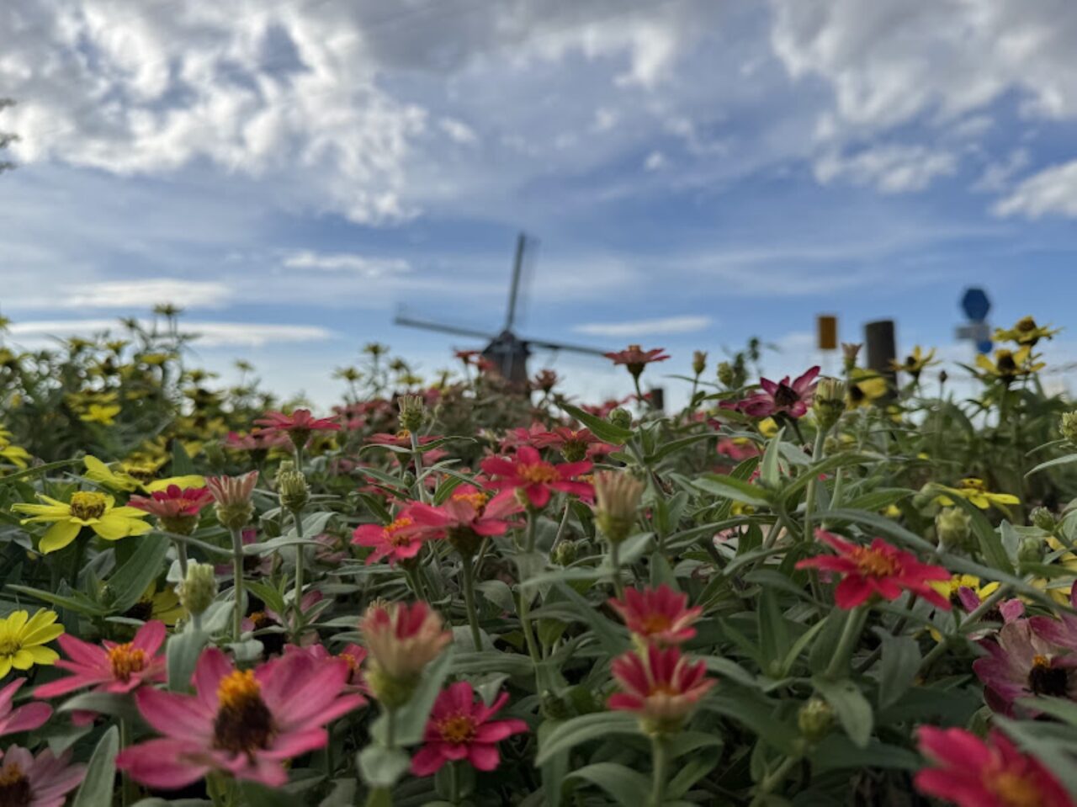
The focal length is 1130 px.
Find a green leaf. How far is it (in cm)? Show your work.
Pixel: (586, 732)
Opposite edges: (538, 748), (634, 715)
Size in pixels = sqrt((634 - 538)^2 + (748 - 715)^2) = 102 px
Physical size ≈ 2.3 cm
Depth = focal length * physical size / size in pixels = 1130 * 2.3 / 102 = 25.5 cm
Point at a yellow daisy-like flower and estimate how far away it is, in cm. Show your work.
Pixel: (83, 517)
Opposite edges: (12, 510), (152, 526)
Size in pixels = sqrt((152 - 12)^2 + (526 - 510)^2) = 141 px
Physical size ≈ 4.7 cm
Depth = focal length * physical size / size in pixels = 1130 * 4.7 / 141 = 37.7 cm
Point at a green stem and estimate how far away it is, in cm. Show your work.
Pixel: (237, 583)
Opposite edges: (237, 529), (237, 641)
Size in pixels = 641 - 529 = 112 px
Physical size ≈ 3.1 cm
Depth = focal length * physical size / size in pixels = 1130 * 3.1 / 112 = 31.3 cm
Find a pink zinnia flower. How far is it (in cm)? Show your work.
Pixel: (239, 721)
Opposite edges: (116, 757), (358, 695)
Size in pixels = sqrt((358 - 116)^2 + (757 - 695)^2) = 250 px
Physical size ≈ 5.6 cm
Depth = focal length * physical size / size in pixels = 1130 * 5.6 / 250 = 25.3 cm
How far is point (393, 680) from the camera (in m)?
0.24
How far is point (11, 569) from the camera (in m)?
0.43
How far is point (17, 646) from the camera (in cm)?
33.6
